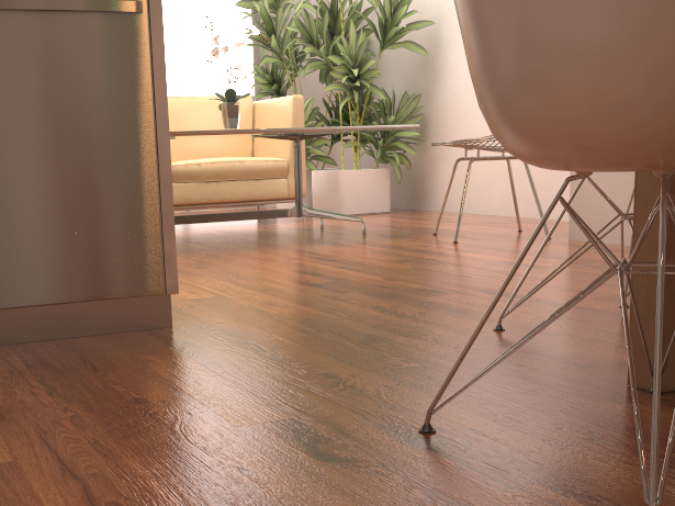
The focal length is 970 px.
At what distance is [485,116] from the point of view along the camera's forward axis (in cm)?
142

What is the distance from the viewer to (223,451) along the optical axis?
147 cm

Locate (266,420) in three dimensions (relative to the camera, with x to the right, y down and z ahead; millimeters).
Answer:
(-122, 286, 1634)

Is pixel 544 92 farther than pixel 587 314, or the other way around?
pixel 587 314

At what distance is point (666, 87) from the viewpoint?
116 centimetres

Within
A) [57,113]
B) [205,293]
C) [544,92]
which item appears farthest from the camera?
[205,293]

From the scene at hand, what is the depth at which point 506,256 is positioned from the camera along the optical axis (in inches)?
158

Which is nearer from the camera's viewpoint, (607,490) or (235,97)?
(607,490)

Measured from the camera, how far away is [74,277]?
242cm

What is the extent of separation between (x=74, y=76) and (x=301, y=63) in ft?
17.1

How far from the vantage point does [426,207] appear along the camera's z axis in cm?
705

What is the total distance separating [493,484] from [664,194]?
1.43ft

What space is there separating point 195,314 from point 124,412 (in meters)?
1.07

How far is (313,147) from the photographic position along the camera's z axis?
286 inches

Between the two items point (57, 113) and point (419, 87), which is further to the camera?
point (419, 87)

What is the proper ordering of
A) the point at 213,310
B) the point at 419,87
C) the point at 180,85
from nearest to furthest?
the point at 213,310 < the point at 419,87 < the point at 180,85

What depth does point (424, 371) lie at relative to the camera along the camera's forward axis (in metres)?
1.98

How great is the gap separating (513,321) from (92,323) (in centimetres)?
109

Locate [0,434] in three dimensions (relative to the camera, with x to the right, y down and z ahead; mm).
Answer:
(-569, 304, 1582)

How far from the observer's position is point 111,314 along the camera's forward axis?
2492 mm

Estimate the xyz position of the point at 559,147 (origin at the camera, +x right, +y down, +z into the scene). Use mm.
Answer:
(282, -133, 1283)

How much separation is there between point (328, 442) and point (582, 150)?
58 centimetres

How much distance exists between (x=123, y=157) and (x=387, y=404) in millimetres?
1094
